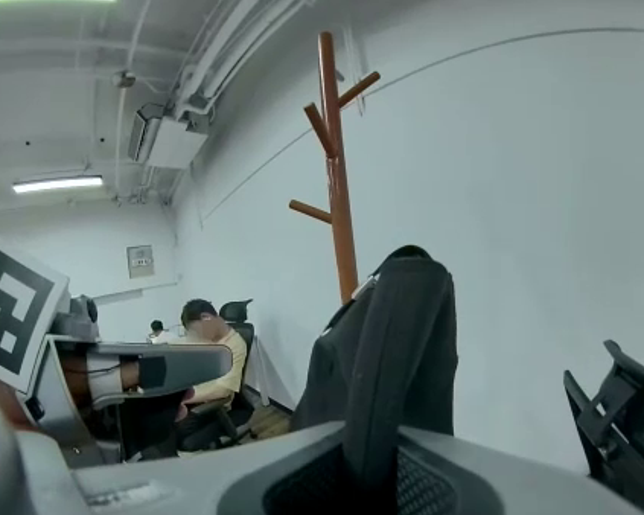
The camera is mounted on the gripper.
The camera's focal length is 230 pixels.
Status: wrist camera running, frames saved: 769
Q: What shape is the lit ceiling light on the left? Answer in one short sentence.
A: The light is a long, thin bar.
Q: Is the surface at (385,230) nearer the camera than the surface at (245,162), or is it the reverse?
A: Pretty sure it's the surface at (385,230).
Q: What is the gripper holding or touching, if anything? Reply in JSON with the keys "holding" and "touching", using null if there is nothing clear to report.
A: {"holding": null, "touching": null}
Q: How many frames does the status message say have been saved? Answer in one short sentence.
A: The status message says 769 frames have been saved.
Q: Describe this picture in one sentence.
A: The picture shows a white-walled room with a wooden coat rack, a dark item draped in the foreground, and a person sitting in an office chair in the background.
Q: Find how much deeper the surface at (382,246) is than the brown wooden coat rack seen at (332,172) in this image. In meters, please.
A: Around 0.68 meters, I think.
